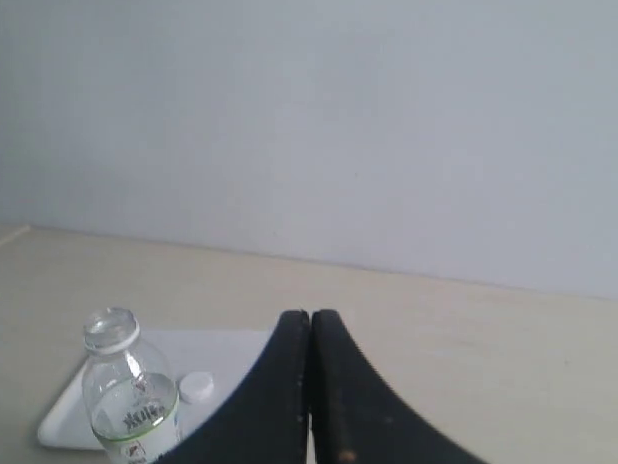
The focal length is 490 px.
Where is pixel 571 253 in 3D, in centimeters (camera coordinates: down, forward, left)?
(3.0, 70.8, -37.1)

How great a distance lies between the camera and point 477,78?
0.626 metres

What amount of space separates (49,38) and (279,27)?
42.5 cm

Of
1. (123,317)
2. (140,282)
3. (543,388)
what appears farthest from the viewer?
(140,282)

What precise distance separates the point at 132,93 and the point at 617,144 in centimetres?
72.2

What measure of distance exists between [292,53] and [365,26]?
113 millimetres

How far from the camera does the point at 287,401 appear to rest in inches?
3.11

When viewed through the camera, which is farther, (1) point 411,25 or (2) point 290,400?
(1) point 411,25

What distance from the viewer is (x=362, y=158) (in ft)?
2.433

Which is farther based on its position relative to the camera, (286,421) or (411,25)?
(411,25)

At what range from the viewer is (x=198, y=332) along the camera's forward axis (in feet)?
2.304

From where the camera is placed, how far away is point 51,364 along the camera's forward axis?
26.46 inches

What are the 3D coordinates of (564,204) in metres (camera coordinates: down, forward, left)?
(-0.038, 0.674, -0.345)

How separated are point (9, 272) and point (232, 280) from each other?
41.7cm

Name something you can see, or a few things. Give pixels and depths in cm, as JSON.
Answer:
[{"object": "bottle", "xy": [127, 399], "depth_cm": 39.1}]

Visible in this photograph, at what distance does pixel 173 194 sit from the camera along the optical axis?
35.78 inches

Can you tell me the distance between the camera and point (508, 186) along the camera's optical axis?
0.687 metres

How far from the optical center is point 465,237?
29.63 inches
